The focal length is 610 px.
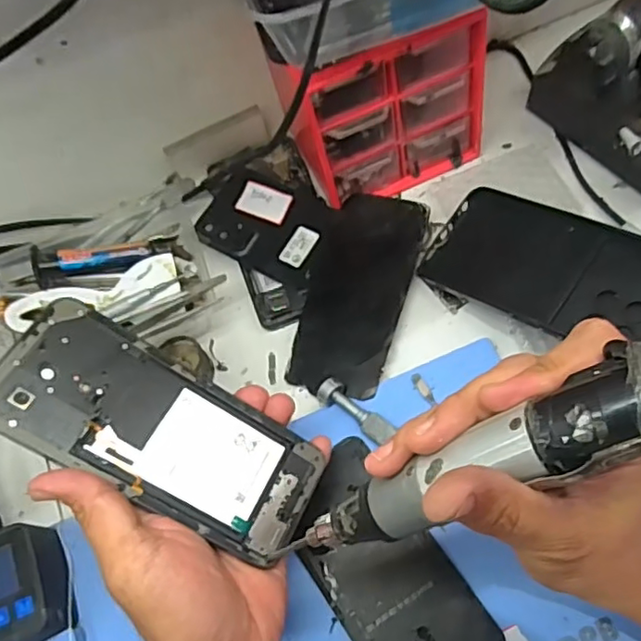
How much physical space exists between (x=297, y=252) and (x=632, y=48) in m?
0.257

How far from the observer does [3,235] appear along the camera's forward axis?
0.531 m

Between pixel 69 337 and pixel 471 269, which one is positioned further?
pixel 471 269

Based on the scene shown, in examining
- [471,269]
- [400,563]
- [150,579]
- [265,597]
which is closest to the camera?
[150,579]

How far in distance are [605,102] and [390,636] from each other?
0.371 metres

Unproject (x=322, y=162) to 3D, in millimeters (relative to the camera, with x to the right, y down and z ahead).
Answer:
(4, -104, 439)

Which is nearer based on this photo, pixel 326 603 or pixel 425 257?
pixel 326 603

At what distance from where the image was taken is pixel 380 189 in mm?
486

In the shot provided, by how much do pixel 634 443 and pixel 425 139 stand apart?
328mm

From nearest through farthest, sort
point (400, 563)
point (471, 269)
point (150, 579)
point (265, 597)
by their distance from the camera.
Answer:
point (150, 579)
point (265, 597)
point (400, 563)
point (471, 269)

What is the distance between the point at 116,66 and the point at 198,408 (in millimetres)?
273

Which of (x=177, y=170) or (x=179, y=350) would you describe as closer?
(x=179, y=350)

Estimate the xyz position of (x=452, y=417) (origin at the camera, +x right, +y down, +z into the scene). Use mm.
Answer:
(51, 37, 228)

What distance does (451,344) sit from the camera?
0.419 metres

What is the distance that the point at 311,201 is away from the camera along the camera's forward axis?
1.593 feet

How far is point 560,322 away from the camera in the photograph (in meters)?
0.369

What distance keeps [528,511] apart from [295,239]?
1.031 feet

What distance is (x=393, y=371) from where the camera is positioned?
0.415m

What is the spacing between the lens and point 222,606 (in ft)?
0.902

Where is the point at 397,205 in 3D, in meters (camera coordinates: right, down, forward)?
(0.059, -0.082, 0.461)

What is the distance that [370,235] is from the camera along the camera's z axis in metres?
0.453

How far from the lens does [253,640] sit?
0.939 ft

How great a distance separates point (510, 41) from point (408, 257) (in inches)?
9.14
